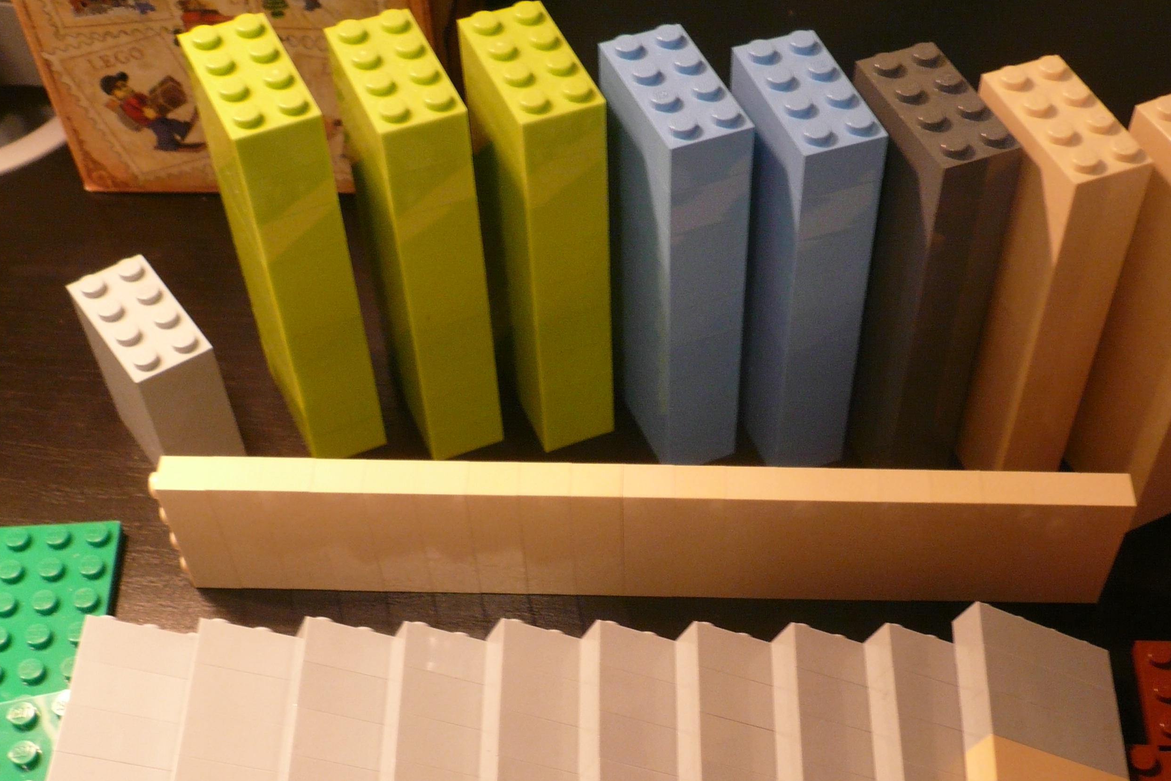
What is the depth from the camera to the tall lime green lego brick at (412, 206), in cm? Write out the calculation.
Edge pixels: (381, 10), (472, 450)
True size across the line of sight ≈ 8.9 cm
Size in the image = √((472 - 381)² + (450 - 10)²) = 449 px
Focal length ≈ 1520 px
Depth = focal length · true size / size in the image = 1520 · 8.9 / 449 = 30.1 cm
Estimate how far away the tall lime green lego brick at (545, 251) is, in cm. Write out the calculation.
Edge pixels: (523, 2), (579, 441)
True size across the line of sight ≈ 8.9 cm
Size in the image = √((579 - 523)² + (441 - 2)²) = 443 px
Depth = focal length · true size / size in the image = 1520 · 8.9 / 443 = 30.5 cm
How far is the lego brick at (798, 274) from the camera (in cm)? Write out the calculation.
Edge pixels: (806, 31), (820, 466)
True size across the line of sight ≈ 8.7 cm
Size in the image = √((820 - 806)² + (466 - 31)²) = 435 px
Depth = focal length · true size / size in the image = 1520 · 8.7 / 435 = 30.4 cm
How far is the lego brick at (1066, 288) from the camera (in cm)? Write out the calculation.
Edge pixels: (1061, 57), (1038, 470)
True size across the line of sight ≈ 8.2 cm
Size in the image = √((1061 - 1038)² + (470 - 57)²) = 414 px
Depth = focal length · true size / size in the image = 1520 · 8.2 / 414 = 30.1 cm
